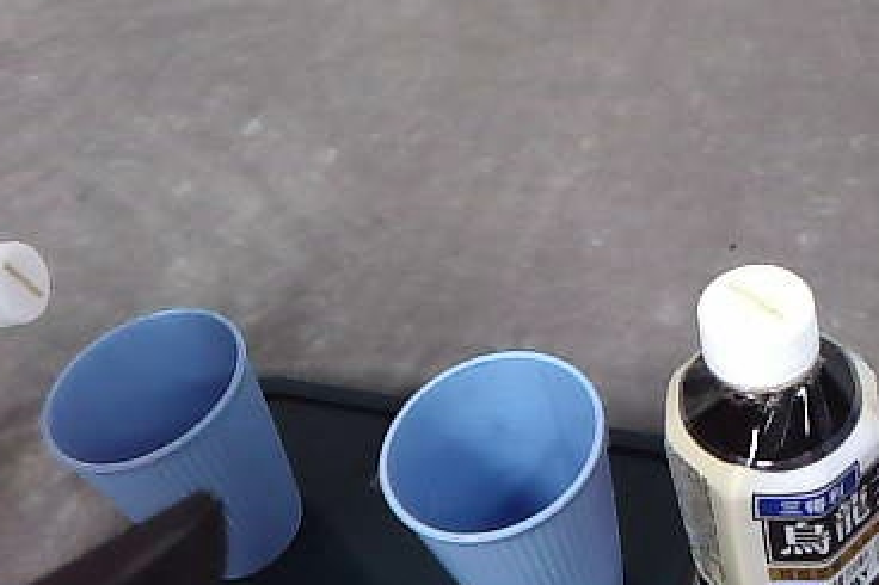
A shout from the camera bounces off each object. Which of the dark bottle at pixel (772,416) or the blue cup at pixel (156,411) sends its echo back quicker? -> the dark bottle
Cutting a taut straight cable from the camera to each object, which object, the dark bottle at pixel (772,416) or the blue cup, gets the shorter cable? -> the dark bottle
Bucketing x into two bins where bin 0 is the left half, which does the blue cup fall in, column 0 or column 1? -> column 0
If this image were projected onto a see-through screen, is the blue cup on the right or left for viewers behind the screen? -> right
